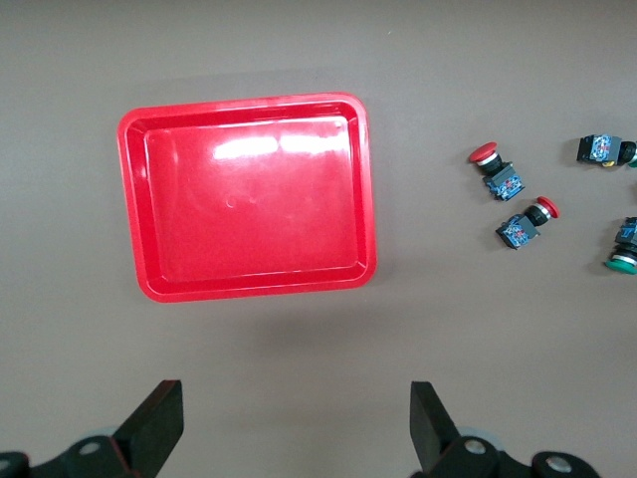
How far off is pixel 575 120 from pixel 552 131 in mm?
35

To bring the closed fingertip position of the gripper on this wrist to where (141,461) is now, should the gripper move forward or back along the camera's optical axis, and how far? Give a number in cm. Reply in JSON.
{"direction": "back", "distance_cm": 4.7}

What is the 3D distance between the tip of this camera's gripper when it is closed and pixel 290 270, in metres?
0.400

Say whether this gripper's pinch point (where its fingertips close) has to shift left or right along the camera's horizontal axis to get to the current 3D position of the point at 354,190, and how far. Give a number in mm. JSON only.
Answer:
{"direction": "right", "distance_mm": 57}

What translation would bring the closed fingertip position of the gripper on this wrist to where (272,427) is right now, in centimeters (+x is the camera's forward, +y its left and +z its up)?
(43.2, 6.6, -22.4)

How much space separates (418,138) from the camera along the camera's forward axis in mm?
540

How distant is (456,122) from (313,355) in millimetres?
395

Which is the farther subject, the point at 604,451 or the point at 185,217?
the point at 604,451

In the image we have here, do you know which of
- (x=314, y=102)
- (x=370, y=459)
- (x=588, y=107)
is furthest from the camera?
(x=370, y=459)

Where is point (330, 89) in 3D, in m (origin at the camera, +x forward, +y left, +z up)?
(0.529, -0.013, 0.212)

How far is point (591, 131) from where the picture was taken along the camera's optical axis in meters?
0.542

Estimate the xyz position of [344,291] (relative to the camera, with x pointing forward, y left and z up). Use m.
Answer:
(0.568, -0.034, -0.070)

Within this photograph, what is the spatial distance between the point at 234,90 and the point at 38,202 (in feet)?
1.059

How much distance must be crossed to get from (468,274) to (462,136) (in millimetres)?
198

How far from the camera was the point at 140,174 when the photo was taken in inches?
20.76

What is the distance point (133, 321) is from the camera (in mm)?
570

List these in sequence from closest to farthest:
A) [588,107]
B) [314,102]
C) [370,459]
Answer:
[314,102]
[588,107]
[370,459]

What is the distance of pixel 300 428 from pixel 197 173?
414 mm

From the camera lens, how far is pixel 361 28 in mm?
519

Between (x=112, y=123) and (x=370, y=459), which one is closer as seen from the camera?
(x=112, y=123)

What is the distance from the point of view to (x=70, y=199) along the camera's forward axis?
544 millimetres

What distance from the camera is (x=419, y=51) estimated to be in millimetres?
524

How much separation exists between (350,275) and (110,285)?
0.351m

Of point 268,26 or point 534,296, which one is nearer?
point 268,26

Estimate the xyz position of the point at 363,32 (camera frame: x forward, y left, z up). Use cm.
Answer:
(52.0, -5.7, 28.6)

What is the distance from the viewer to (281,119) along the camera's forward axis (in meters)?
0.532

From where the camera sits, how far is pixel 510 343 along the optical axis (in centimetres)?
58.3
